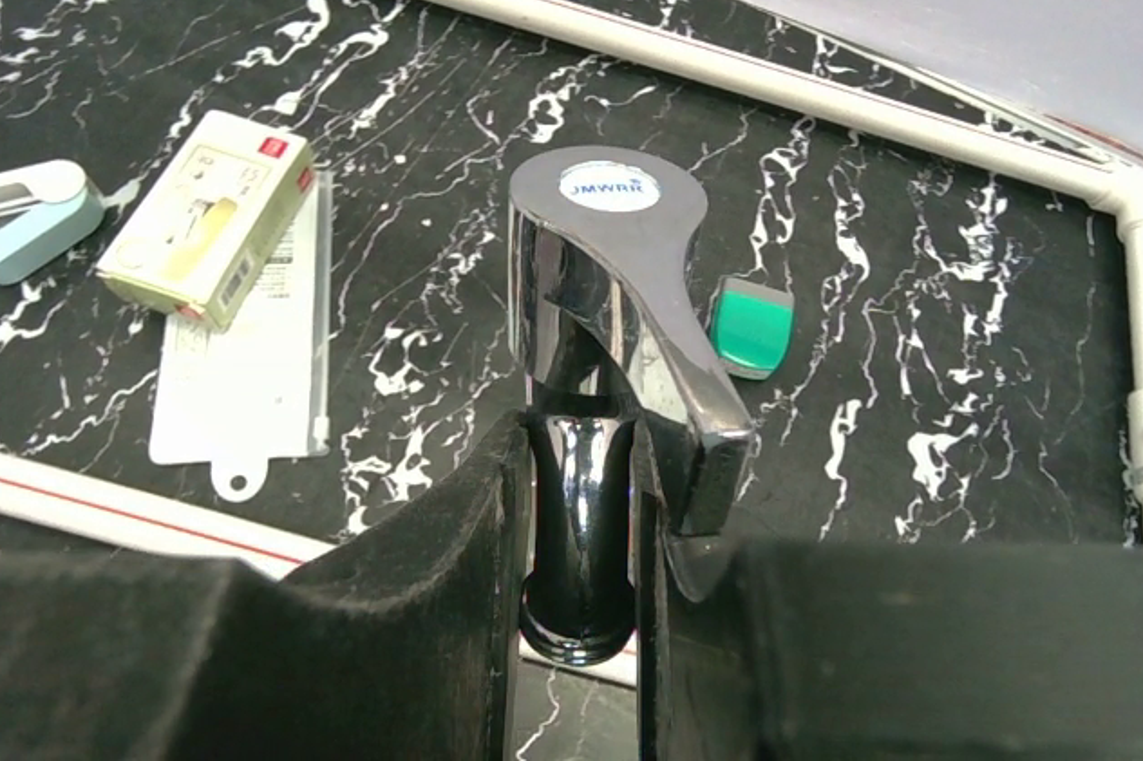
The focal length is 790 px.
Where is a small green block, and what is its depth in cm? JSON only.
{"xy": [755, 310], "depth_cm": 44.7}
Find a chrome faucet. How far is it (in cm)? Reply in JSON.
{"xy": [604, 205], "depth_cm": 11.0}
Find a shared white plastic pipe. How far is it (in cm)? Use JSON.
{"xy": [1116, 187], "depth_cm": 53.2}
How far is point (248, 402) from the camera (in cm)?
39.4
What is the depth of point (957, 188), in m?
0.54
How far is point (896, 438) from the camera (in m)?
0.45
